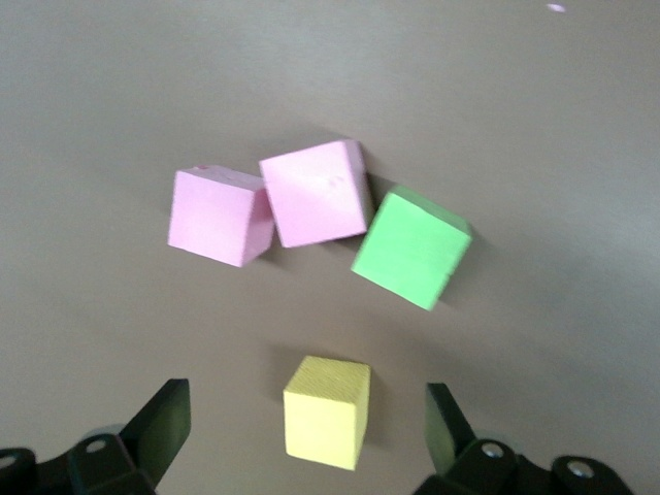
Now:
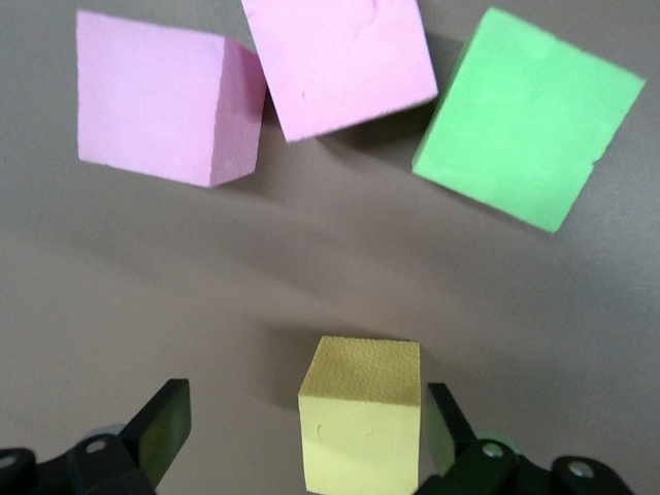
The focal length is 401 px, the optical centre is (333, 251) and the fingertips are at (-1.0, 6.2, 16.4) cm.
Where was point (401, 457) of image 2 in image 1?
[345, 437]
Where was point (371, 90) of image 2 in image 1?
[329, 226]
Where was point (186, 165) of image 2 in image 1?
[228, 254]
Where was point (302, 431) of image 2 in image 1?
[284, 415]
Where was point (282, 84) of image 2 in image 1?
[282, 218]
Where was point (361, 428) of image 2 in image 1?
[321, 416]
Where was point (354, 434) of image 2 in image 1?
[316, 419]
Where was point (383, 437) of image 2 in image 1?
[333, 423]
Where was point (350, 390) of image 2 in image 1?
[316, 391]
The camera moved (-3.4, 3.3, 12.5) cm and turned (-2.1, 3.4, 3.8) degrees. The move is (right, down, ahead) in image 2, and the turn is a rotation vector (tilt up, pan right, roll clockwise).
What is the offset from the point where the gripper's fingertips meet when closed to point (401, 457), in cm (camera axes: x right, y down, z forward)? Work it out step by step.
Same point in image 1: (345, 437)
Lens distortion: small
With the camera's turn undone = (345, 437) rotated by (2.1, -3.4, -3.8) degrees = (333, 419)
Shift in x = 333 − 401 = -68 px
Pixels from centre = 333 − 333 = 0 px
Depth = (focal length × move right − pixels from centre × move ahead) / shift = (401 × (-3.4) − 0 × 12.5) / (-68) = (-1363.4 − 0) / (-68) = -1363.4 / (-68) = 20.1 cm
Right of the camera = (x − centre x) × depth / focal length = (401 − 333) × 20.1 / 401 = 3.4 cm
Down from the camera = (y − centre y) × depth / focal length = (457 − 251) × 20.1 / 401 = 10.3 cm
Offset = (right, down, depth) − fingertips = (3.4, 10.3, 20.1) − (-1.0, 6.2, 16.4) = (4.4, 4.1, 3.7) cm
Between the fingers? no
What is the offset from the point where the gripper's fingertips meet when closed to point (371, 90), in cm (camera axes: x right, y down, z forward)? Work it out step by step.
Same point in image 1: (329, 226)
Lens distortion: small
With the camera's turn undone = (329, 226) rotated by (2.1, -3.4, -3.8) degrees = (303, 212)
Shift in y = 212 − 90 = 122 px
Pixels from centre = 212 − 251 = -39 px
Depth = (focal length × move down − pixels from centre × move ahead) / shift = (401 × 3.3 − (-39) × 12.5) / 122 = (1323.3 − (-487.5)) / 122 = 1810.8 / 122 = 14.8 cm
Right of the camera = (x − centre x) × depth / focal length = (371 − 333) × 14.8 / 401 = 1.4 cm
Down from the camera = (y − centre y) × depth / focal length = (90 − 251) × 14.8 / 401 = -5.9 cm
Offset = (right, down, depth) − fingertips = (1.4, -5.9, 14.8) − (-1.0, 6.2, 16.4) = (2.4, -12.1, -1.6) cm
Between the fingers? no
